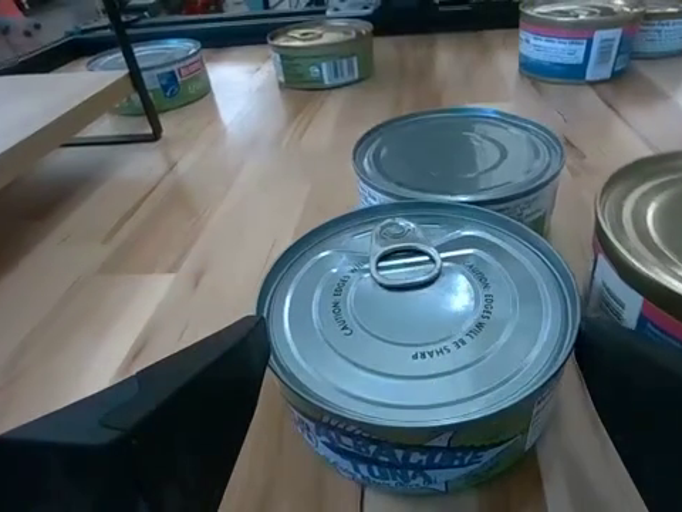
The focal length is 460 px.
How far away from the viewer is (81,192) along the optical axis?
10.10 inches

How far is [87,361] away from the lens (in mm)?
162

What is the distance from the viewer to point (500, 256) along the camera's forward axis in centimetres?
12.0

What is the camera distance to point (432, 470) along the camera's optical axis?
0.099 meters

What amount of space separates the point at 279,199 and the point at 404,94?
5.57 inches

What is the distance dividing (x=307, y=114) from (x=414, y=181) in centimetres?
16.5

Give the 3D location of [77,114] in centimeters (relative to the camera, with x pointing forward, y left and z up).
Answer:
(24.6, 13.3, 7.2)

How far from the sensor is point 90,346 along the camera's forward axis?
16.8 centimetres

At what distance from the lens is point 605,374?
8.9cm

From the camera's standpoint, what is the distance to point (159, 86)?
0.333m

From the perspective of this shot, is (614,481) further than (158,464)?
Yes

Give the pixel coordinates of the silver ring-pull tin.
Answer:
(417, 327)

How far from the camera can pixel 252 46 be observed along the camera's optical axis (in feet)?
1.492

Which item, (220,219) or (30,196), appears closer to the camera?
(220,219)

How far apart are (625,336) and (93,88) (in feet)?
0.928

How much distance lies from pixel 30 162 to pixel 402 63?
26.3cm

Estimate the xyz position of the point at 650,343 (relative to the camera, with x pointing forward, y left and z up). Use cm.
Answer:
(8.4, -6.0, -1.7)

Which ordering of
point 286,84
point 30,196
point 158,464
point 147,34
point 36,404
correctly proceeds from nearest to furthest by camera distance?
point 158,464
point 36,404
point 30,196
point 286,84
point 147,34
